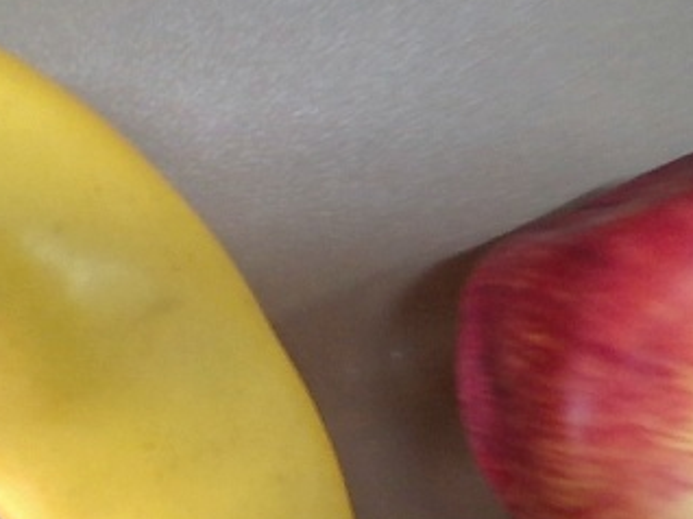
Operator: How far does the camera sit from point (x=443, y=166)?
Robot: Looks like 15.6 centimetres.
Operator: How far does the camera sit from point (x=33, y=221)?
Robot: Looks like 10.7 centimetres.
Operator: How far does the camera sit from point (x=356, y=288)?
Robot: Looks like 15.5 centimetres.
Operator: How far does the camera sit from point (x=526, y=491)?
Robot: Looks like 11.1 centimetres.
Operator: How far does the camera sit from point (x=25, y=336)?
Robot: Looks like 10.6 centimetres.
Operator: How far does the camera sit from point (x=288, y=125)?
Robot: Looks like 15.2 centimetres.
